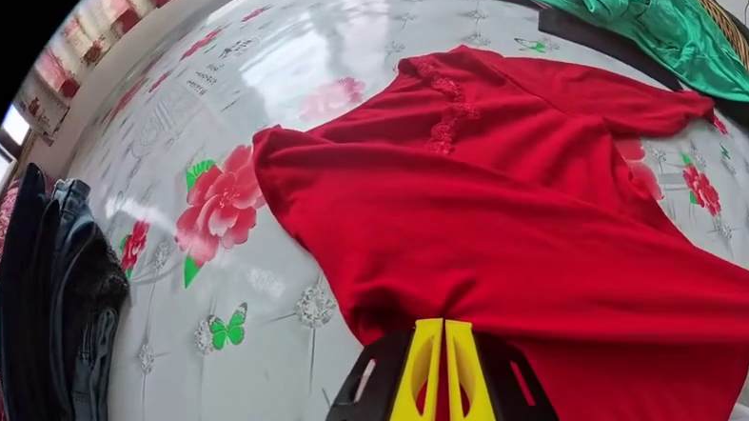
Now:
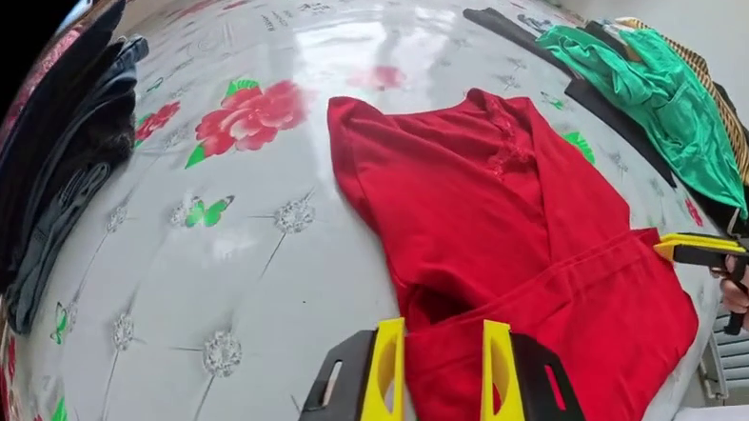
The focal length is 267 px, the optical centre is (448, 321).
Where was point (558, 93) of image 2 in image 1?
[532, 33]
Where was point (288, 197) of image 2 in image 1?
[300, 286]
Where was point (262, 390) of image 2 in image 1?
out of view
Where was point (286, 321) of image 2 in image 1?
hidden
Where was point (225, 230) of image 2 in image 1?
[254, 342]
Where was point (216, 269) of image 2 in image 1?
[265, 384]
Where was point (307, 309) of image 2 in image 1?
hidden
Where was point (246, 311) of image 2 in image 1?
[312, 417]
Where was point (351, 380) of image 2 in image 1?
moved
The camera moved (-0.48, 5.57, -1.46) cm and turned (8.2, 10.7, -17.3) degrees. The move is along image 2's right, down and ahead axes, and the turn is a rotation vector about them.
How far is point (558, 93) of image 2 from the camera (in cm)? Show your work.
In image 1: (532, 33)
Lens distortion: too large to triangulate
Depth: about 31.6 cm
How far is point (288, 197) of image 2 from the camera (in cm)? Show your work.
In image 1: (300, 286)
Lens distortion: too large to triangulate
Depth: about 16.6 cm
